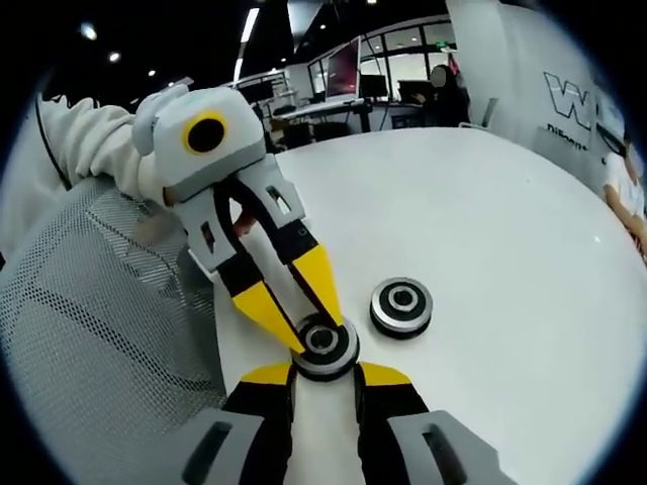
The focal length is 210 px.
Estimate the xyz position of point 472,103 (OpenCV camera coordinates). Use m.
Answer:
(1.400, -1.468, 1.272)

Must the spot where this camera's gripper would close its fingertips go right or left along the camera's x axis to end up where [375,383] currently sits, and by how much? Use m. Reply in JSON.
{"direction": "right", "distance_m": 0.018}

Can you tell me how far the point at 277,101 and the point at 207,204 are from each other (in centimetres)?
384.4

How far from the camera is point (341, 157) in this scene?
0.409m

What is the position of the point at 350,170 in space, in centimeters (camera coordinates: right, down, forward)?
(4.2, -14.9, 34.5)

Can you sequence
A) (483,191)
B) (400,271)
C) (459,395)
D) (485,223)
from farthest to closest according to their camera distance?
(483,191)
(485,223)
(400,271)
(459,395)

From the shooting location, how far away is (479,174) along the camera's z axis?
0.980 feet

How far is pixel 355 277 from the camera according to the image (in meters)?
0.175

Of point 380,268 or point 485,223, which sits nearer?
point 380,268

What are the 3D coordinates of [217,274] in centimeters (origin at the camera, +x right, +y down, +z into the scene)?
(-11.3, 1.8, 20.3)

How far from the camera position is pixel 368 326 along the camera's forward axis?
0.462 ft

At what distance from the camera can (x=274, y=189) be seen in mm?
134

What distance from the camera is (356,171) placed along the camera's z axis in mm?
339

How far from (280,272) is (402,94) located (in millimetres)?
2268

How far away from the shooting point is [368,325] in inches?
5.56

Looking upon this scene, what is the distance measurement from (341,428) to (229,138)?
17.4 cm

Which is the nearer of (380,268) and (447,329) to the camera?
(447,329)

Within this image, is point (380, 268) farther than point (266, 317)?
Yes

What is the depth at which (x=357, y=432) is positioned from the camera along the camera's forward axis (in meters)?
0.090

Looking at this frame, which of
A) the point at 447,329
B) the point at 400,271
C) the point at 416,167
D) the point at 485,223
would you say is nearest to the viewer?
the point at 447,329

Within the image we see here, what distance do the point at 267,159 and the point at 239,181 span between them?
26 mm

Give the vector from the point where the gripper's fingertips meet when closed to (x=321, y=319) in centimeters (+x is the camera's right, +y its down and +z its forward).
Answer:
(-0.7, -2.2, 0.6)

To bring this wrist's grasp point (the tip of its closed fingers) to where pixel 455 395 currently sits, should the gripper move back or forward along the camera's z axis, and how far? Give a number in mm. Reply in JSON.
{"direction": "back", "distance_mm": 33}

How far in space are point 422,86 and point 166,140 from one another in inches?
95.77

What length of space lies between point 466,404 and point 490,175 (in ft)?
1.294

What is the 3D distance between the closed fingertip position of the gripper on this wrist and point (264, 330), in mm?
56

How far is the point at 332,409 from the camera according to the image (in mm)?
103
